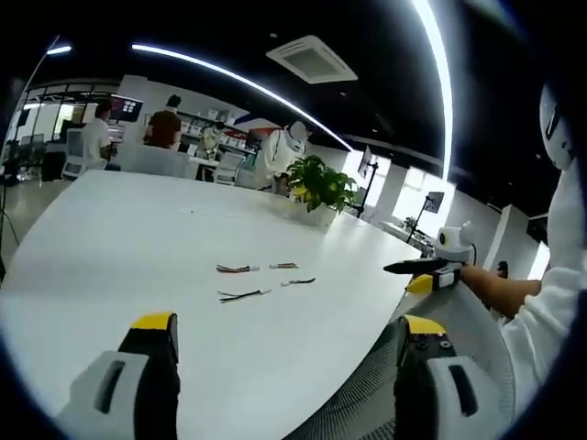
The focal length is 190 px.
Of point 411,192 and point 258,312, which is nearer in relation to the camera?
point 258,312

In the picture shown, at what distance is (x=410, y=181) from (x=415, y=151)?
930mm

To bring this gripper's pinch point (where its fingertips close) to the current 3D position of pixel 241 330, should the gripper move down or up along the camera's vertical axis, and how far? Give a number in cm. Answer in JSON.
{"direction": "down", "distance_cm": 8.6}

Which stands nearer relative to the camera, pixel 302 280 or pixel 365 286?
pixel 302 280

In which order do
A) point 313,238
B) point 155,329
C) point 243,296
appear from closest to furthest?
point 155,329 → point 243,296 → point 313,238

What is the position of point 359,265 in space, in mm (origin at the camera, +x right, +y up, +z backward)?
(228, -126, -618)

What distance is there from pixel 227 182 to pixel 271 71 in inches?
94.25

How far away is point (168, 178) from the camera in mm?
897

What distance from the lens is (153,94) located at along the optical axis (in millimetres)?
3154

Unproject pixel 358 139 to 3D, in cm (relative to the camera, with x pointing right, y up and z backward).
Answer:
(200.6, 264.0, -515.1)

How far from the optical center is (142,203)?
47.3cm

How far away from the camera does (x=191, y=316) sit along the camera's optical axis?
212 mm

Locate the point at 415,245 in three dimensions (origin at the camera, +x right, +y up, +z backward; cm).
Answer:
(209.8, -29.5, -280.1)

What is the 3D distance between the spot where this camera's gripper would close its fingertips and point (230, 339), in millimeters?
141

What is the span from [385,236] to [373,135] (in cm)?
415.2

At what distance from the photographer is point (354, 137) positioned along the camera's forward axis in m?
5.204

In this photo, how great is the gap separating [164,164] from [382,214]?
5336 millimetres

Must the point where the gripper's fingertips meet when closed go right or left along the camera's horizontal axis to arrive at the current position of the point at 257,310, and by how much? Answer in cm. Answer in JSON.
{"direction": "left", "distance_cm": 5.0}

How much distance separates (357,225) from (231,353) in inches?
56.07

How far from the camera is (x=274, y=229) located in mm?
680

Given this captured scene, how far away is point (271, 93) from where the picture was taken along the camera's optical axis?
351.0cm

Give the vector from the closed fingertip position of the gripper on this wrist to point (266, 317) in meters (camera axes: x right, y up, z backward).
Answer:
(-0.035, -0.084, -0.143)

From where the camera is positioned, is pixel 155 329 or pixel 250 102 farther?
pixel 250 102

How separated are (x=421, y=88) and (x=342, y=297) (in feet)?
10.187

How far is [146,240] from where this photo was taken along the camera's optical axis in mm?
318

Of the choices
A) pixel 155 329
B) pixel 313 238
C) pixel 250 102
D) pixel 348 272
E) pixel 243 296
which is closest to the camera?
pixel 155 329

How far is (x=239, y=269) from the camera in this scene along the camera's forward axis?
364mm
